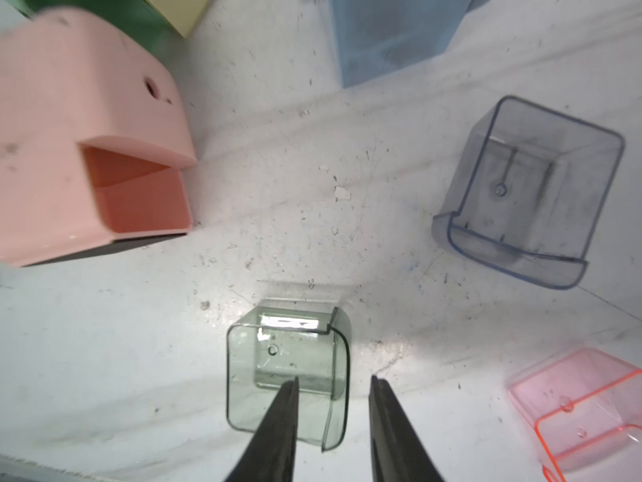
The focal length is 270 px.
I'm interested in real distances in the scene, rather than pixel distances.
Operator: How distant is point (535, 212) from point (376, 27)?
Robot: approx. 11.0cm
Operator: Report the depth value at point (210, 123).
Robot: approx. 14.6cm
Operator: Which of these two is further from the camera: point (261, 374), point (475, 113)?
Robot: point (261, 374)
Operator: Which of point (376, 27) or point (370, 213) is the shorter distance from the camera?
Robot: point (376, 27)
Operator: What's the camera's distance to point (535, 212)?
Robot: approx. 12.8cm
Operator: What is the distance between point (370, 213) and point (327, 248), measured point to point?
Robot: approx. 2.9cm
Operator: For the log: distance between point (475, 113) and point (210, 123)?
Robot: approx. 13.5cm
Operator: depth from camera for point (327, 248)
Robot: approx. 14.4cm
